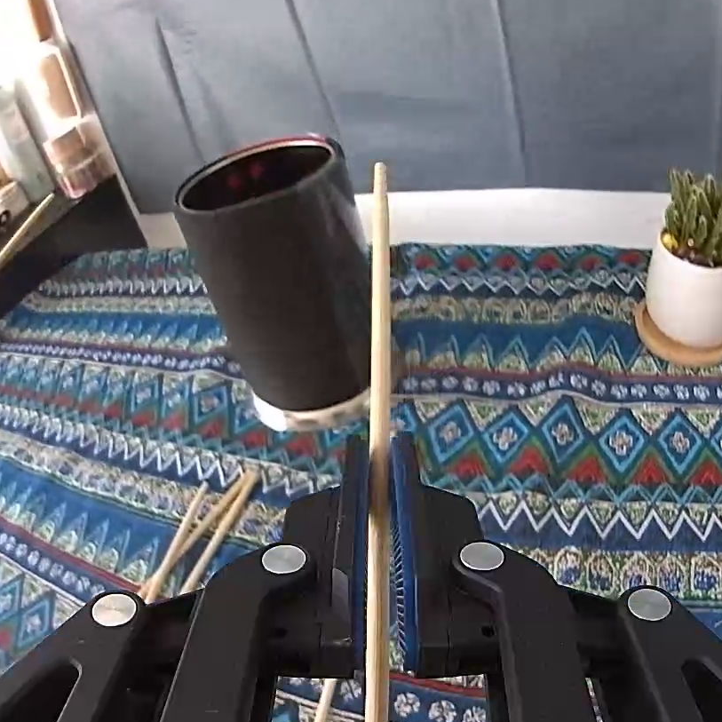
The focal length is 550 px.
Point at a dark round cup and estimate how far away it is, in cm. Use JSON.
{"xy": [267, 216], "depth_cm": 27.5}
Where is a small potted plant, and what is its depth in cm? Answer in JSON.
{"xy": [702, 265], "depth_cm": 29.5}
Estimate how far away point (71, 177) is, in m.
0.717
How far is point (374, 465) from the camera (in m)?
0.118
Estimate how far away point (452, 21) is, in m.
0.453
